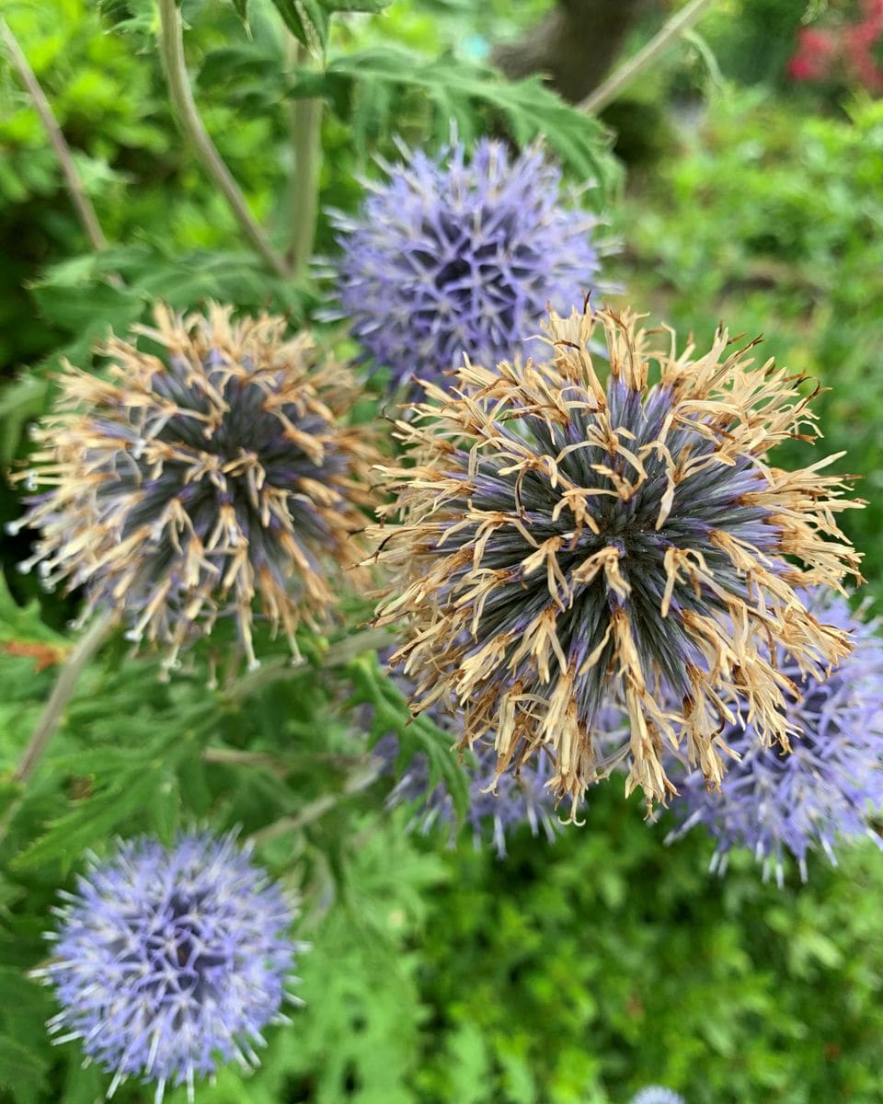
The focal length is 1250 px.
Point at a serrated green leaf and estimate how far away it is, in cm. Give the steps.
Position in the image: (463, 103)
Edge pixels: (300, 73), (608, 143)
Apparent size = √((608 - 300)² + (143 - 73)²) = 316 px
Physical size ≈ 4.6 cm
Distance = focal length · physical size / apparent size = 1250 · 4.6 / 316 = 18.2 cm
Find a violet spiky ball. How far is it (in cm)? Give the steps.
Position in the image: (611, 550)
Edge pixels: (395, 656), (829, 460)
Apparent size = √((829 - 395)² + (656 - 460)²) = 476 px
Physical size ≈ 5.3 cm
Distance = focal length · physical size / apparent size = 1250 · 5.3 / 476 = 13.9 cm
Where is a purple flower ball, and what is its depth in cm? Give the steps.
Position in the image: (460, 258)
Edge pixels: (343, 316), (573, 197)
Apparent size = √((573 - 343)² + (316 - 197)²) = 259 px
Physical size ≈ 3.7 cm
Distance = focal length · physical size / apparent size = 1250 · 3.7 / 259 = 17.9 cm
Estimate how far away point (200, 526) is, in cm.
16.9
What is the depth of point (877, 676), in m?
0.174
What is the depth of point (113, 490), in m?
0.172
